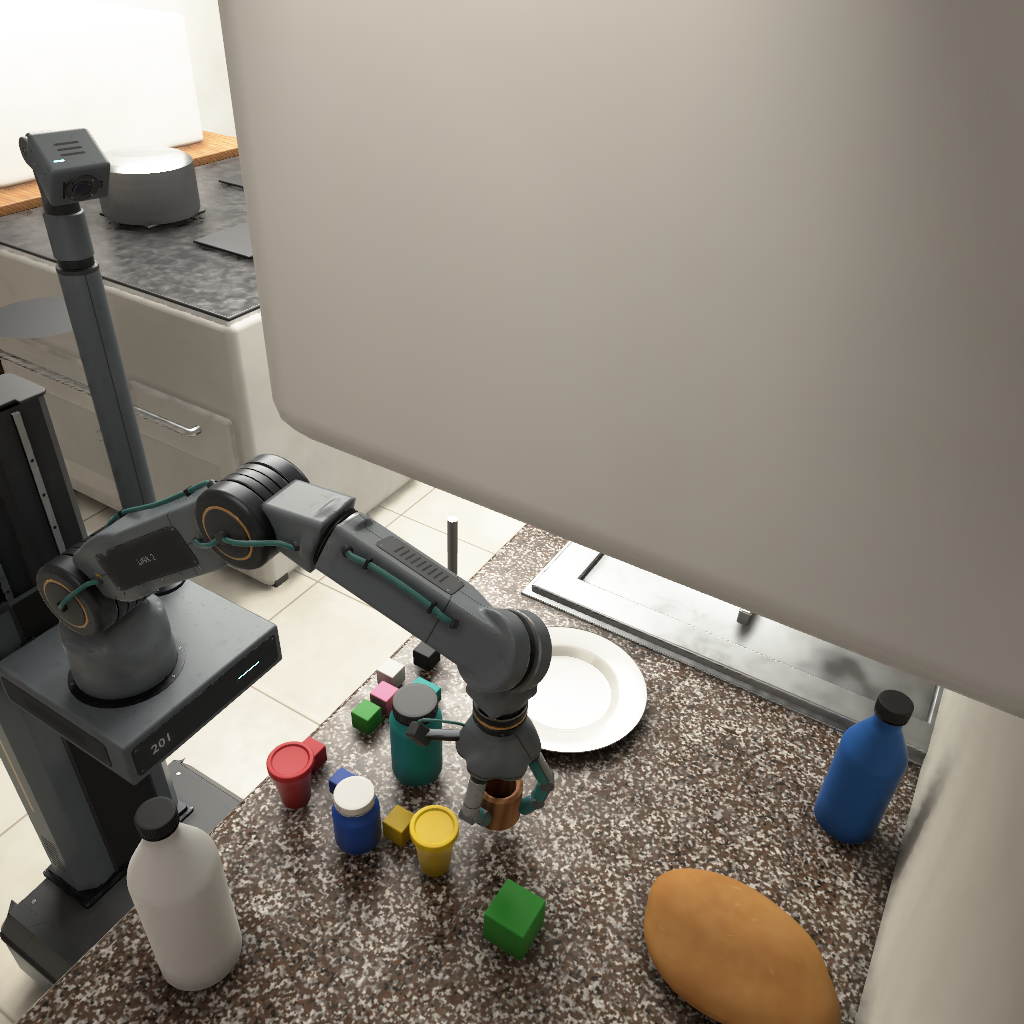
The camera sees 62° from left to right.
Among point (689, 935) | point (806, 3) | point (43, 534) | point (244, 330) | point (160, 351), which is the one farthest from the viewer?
point (160, 351)

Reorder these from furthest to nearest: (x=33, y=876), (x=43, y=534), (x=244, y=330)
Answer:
(x=244, y=330) → (x=33, y=876) → (x=43, y=534)

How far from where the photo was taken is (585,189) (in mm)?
318

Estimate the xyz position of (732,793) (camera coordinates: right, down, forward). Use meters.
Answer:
(0.287, 0.366, 1.113)

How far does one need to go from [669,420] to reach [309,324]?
0.194 metres

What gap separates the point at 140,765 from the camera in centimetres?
120.6

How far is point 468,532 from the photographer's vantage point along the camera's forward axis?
3.069 m

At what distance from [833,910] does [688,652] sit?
1.334 ft

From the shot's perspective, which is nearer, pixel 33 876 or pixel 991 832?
pixel 991 832

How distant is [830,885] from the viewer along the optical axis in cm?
101.4

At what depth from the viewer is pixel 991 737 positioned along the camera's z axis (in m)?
0.755

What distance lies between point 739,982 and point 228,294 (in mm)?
2110

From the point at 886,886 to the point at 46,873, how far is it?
5.059 feet

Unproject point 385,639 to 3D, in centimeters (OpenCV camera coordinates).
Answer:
(-38.7, 39.0, 261.7)

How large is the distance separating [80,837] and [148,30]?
2961mm

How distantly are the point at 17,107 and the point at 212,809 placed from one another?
249.9 centimetres

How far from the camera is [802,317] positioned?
299mm

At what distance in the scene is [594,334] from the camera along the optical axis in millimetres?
346

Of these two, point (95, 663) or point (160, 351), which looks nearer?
point (95, 663)

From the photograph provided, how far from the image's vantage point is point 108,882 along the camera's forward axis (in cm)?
167.4

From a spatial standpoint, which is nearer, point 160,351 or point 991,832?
point 991,832

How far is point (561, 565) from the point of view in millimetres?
1444

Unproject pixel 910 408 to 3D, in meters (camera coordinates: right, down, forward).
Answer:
(0.137, -0.036, 0.295)
